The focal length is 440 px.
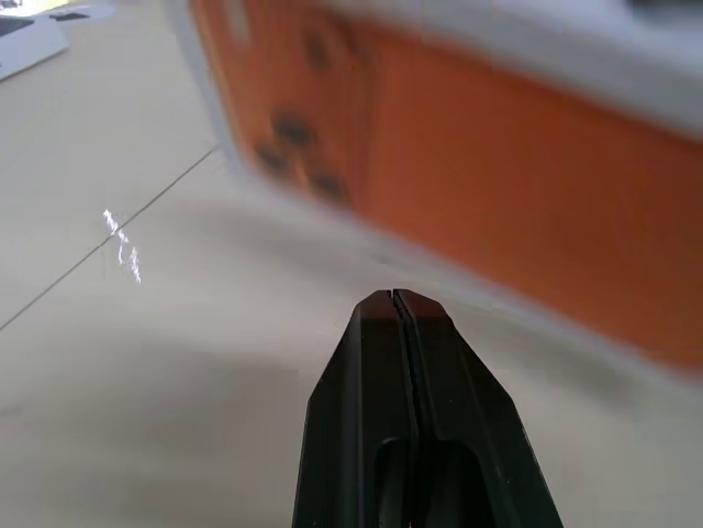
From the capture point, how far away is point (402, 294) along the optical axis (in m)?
0.090

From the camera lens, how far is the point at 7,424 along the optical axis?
0.471ft

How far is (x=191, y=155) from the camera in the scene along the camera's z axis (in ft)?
0.829

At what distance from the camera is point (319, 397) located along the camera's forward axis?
6.9cm

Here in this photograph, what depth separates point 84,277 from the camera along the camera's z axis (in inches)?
7.47

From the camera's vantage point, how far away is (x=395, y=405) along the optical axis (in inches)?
2.42

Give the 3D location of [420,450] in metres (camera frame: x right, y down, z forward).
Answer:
(0.010, 0.026, 0.060)

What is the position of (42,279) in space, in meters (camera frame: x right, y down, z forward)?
(-0.136, 0.006, 0.189)

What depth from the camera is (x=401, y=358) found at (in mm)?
68

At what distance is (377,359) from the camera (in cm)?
6.8

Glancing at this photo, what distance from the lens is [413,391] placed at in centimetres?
6.4

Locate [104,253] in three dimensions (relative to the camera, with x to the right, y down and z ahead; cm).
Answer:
(-11.5, -0.6, 20.0)

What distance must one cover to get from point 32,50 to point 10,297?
0.227m
